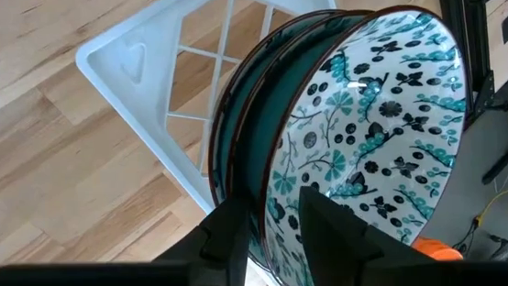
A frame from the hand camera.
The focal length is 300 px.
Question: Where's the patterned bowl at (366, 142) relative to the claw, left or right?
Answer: To bring the tool in line with the patterned bowl at (366, 142), nudge it right.

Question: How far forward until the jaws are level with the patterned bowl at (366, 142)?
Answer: The forward distance from the fingertips along the tool axis to the patterned bowl at (366, 142) is 6.2cm.

